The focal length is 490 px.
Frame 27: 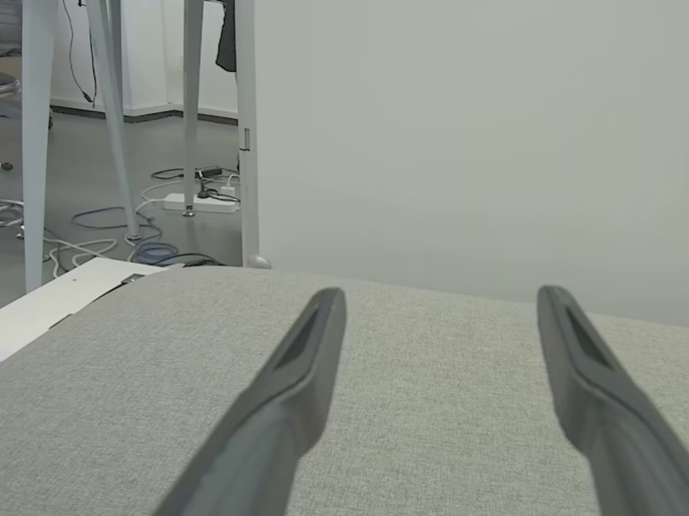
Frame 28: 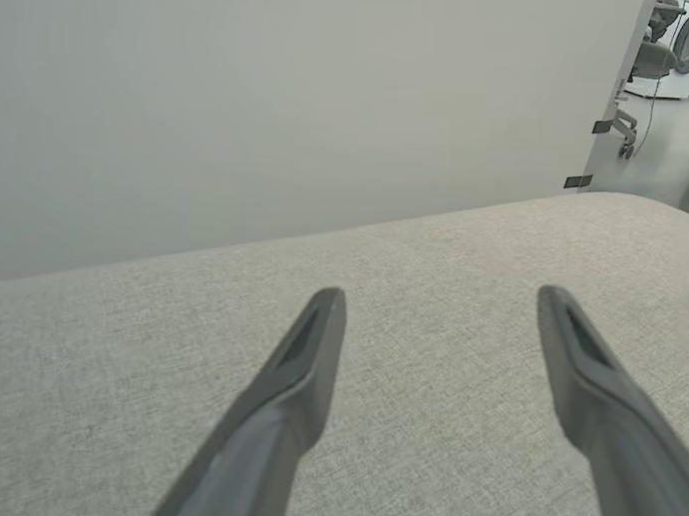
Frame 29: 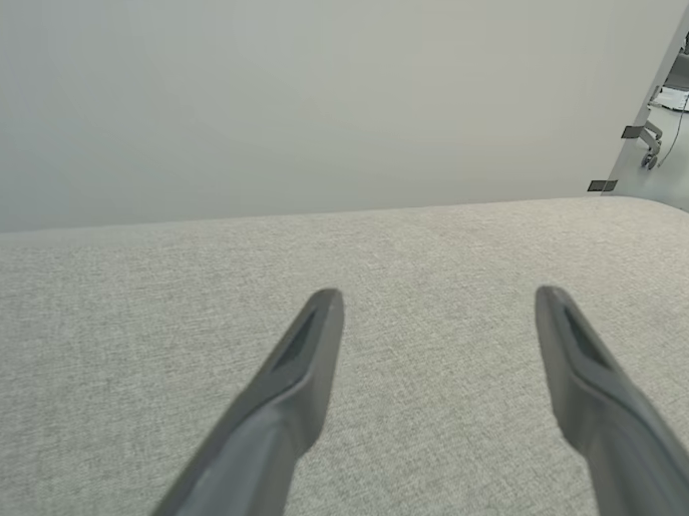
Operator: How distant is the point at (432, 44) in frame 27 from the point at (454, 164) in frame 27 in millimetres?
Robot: Approx. 165 mm.
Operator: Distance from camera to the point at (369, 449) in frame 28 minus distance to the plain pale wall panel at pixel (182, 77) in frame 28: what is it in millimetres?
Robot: Approx. -286 mm.
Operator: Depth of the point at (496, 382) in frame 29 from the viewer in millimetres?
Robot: Approx. 216 mm.
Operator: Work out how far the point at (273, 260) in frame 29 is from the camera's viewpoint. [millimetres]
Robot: Approx. 289 mm.
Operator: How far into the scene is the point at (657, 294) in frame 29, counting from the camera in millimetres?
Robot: Approx. 311 mm.
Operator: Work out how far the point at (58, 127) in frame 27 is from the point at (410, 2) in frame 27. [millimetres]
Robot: Approx. 2833 mm.
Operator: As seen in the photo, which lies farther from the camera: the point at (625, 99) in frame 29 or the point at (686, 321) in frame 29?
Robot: The point at (625, 99) in frame 29.
